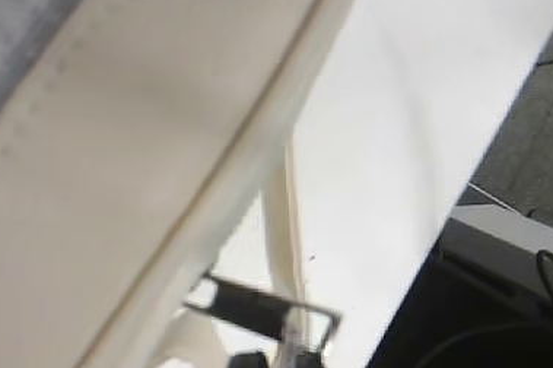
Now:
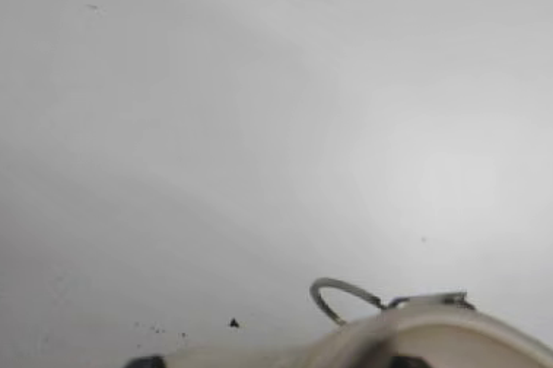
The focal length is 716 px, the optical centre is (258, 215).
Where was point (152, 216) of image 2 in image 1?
out of view
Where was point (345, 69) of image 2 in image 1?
out of view
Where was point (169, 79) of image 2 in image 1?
out of view
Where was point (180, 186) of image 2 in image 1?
out of view
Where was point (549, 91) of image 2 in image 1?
out of view
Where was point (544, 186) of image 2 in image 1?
out of view
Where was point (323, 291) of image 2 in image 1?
out of view
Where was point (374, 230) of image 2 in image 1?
out of view
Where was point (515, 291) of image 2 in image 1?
out of view
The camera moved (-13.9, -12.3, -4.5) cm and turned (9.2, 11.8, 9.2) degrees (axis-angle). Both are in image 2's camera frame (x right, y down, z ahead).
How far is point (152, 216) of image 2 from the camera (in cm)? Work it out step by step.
Same point in image 1: out of view, so can't triangulate
Depth by eye: about 26.5 cm
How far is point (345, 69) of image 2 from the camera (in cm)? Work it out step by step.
Same point in image 1: out of view, so can't triangulate
Depth by eye: about 30.6 cm
